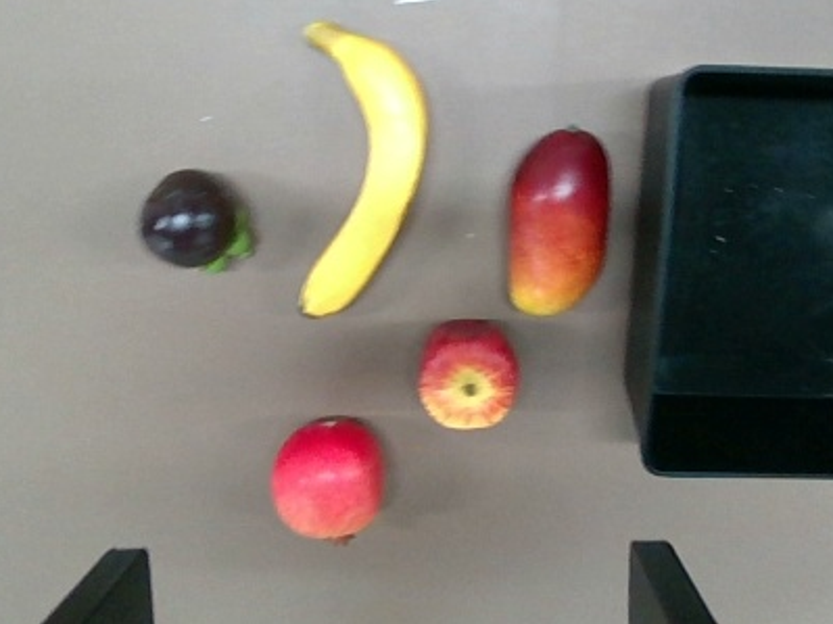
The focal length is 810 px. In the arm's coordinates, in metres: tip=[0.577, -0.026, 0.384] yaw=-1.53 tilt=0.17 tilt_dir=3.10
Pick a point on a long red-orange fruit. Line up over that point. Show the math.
Long red-orange fruit: pixel (562, 176)
Spot straight below the gripper: (438, 200)
Offset right in the image ~ 0.076 m
Offset up in the image ~ 0.024 m
Image right, in the arm's axes = (cos(yaw), sin(yaw)) = (cos(-1.53), sin(-1.53)) = (0.041, -0.999)
Image up, in the arm's axes = (-sin(yaw), cos(yaw)) = (0.999, 0.041)
Move = offset right * image right + offset up * image up = 0.076 * (0.041, -0.999) + 0.024 * (0.999, 0.041) = (0.027, -0.075) m
Goal = tip + move = (0.577, -0.026) + (0.027, -0.075) = (0.604, -0.101) m
Distance to move = sqrt(0.027**2 + (-0.075)**2) = 0.080 m
Already lined up (within 0.02 m)? 0.080 >= 0.02, so no
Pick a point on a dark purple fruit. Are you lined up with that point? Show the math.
Dark purple fruit: pixel (193, 222)
Spot straight below the gripper: (438, 200)
Offset right in the image ~ -0.149 m
Offset up in the image ~ 0.000 m
Image right, in the arm's axes = (cos(yaw), sin(yaw)) = (cos(-1.53), sin(-1.53)) = (0.041, -0.999)
Image up, in the arm's axes = (-sin(yaw), cos(yaw)) = (0.999, 0.041)
Move = offset right * image right + offset up * image up = -0.149 * (0.041, -0.999) + 0.000 * (0.999, 0.041) = (-0.006, 0.149) m
Goal = tip + move = (0.577, -0.026) + (-0.006, 0.149) = (0.571, 0.123) m
Distance to move = sqrt((-0.006)**2 + 0.149**2) = 0.149 m
Lined up (within 0.02 m)? 0.149 >= 0.02, so no
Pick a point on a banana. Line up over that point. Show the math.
Banana: pixel (387, 90)
Spot straight below the gripper: (438, 200)
Offset right in the image ~ -0.029 m
Offset up in the image ~ 0.075 m
Image right, in the arm's axes = (cos(yaw), sin(yaw)) = (cos(-1.53), sin(-1.53)) = (0.041, -0.999)
Image up, in the arm's axes = (-sin(yaw), cos(yaw)) = (0.999, 0.041)
Move = offset right * image right + offset up * image up = -0.029 * (0.041, -0.999) + 0.075 * (0.999, 0.041) = (0.074, 0.032) m
Goal = tip + move = (0.577, -0.026) + (0.074, 0.032) = (0.651, 0.006) m
Distance to move = sqrt(0.074**2 + 0.032**2) = 0.081 m
Already lined up (within 0.02 m)? 0.081 >= 0.02, so no
